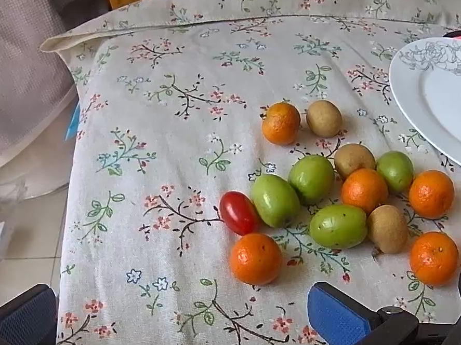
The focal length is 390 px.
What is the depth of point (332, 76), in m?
0.320
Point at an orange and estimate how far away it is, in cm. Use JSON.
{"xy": [435, 256], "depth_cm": 18.7}
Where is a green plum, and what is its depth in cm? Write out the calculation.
Location: (276, 202)
Endpoints: (262, 175), (288, 224)
Apparent size = sqrt((288 - 262)^2 + (224 - 175)^2) = 55 px
Real size: about 3.5 cm
Distance from the camera = focal length * real size / apparent size = 390 * 3.5 / 55 = 24.8 cm
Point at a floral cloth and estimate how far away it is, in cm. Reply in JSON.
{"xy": [178, 75], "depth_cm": 34.6}
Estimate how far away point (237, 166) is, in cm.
27.6
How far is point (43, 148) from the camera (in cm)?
64.1
